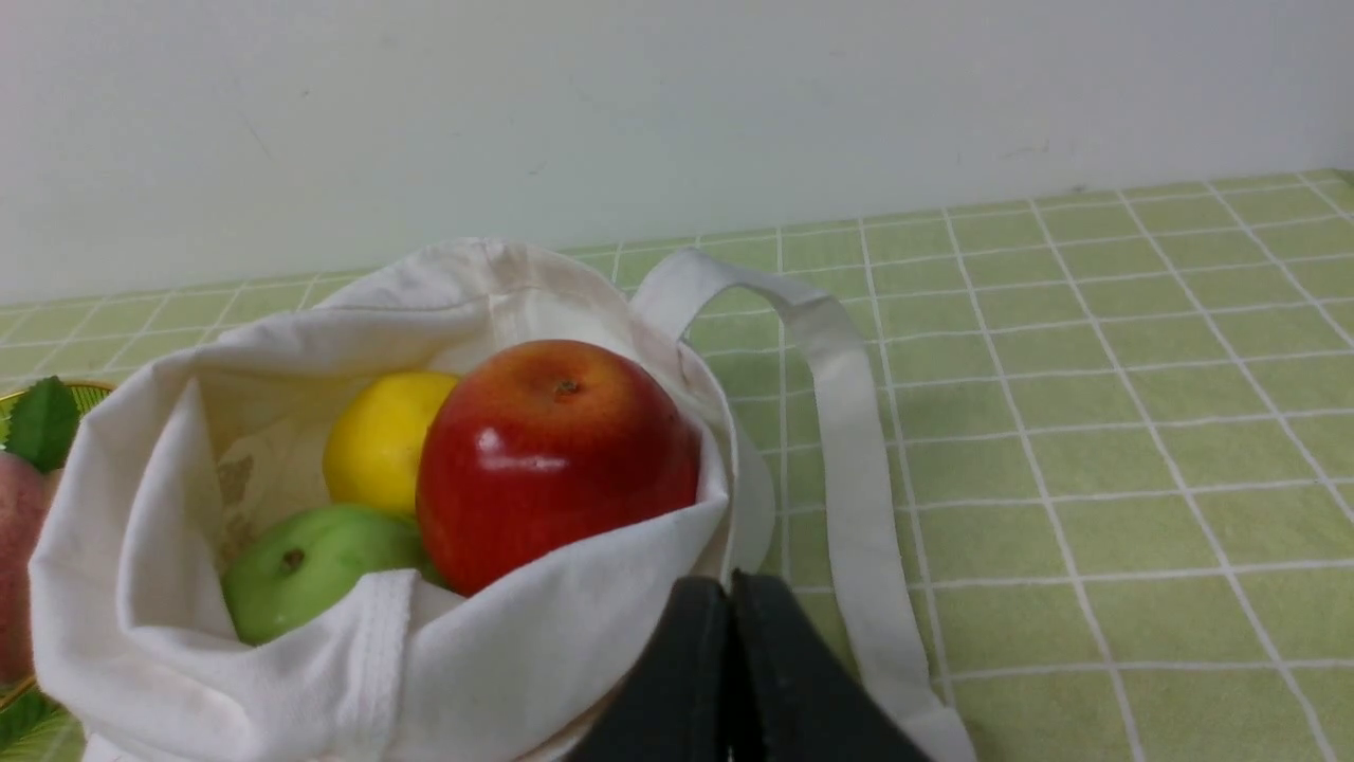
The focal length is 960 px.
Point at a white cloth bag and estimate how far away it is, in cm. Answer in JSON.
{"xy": [439, 675], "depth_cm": 20.8}
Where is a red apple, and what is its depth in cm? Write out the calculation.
Position in the image: (562, 446)
Edges: (415, 502), (669, 397)
Apparent span = √((669 - 415)² + (502 - 397)²) = 275 px
Real span ≈ 7.4 cm
Distance = focal length × real span / apparent span = 960 × 7.4 / 275 = 25.8 cm
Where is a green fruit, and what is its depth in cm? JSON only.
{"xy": [341, 541], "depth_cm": 26.9}
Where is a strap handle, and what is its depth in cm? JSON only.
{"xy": [689, 278], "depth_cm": 30.4}
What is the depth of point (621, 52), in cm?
53.8
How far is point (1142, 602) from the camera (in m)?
0.307
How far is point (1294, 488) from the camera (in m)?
0.341
